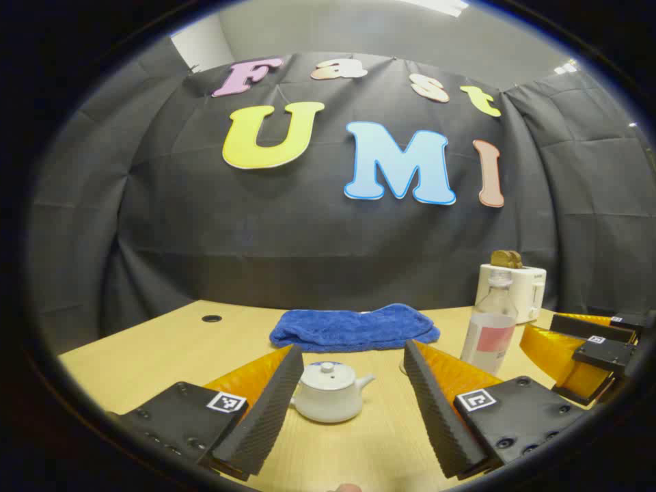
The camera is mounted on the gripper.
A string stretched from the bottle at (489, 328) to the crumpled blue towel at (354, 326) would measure 31cm.
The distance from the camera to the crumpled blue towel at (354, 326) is 45cm.
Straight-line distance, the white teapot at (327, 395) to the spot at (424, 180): 71cm.
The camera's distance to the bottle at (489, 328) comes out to 18cm.
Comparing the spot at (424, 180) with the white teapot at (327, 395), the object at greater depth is the spot at (424, 180).
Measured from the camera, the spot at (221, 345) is 38cm away.
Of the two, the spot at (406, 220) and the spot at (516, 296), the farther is the spot at (406, 220).
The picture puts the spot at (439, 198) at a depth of 64cm.
